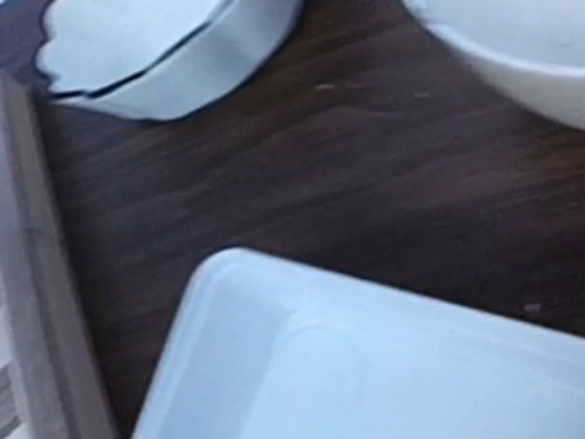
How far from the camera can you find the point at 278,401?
21.0 centimetres

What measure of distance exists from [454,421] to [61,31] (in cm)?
25.6

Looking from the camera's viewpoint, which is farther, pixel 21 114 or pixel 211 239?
pixel 21 114

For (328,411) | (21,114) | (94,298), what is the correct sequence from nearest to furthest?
1. (328,411)
2. (94,298)
3. (21,114)

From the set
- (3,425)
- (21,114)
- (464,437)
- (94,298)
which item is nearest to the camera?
(464,437)

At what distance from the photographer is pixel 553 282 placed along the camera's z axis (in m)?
0.183

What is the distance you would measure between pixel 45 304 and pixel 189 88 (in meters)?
0.104

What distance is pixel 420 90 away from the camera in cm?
23.6

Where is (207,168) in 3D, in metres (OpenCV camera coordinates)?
(-0.034, -0.021, 0.276)

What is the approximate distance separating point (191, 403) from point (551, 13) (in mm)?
162

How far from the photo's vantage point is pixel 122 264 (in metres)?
0.281

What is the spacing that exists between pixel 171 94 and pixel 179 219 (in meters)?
0.051

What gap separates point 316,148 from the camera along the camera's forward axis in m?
0.250

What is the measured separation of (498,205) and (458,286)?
2.8cm

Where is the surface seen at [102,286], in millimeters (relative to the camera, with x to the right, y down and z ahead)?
(-80, 27, 282)

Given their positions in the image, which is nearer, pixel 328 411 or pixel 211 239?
pixel 328 411

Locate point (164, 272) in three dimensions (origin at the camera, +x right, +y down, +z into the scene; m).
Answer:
(-0.050, 0.020, 0.266)

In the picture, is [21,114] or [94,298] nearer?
[94,298]

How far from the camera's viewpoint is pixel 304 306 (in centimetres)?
20.7

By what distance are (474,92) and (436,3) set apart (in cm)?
6.1

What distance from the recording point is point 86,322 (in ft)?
0.915

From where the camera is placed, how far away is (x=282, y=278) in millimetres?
180

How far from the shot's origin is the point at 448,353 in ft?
0.612
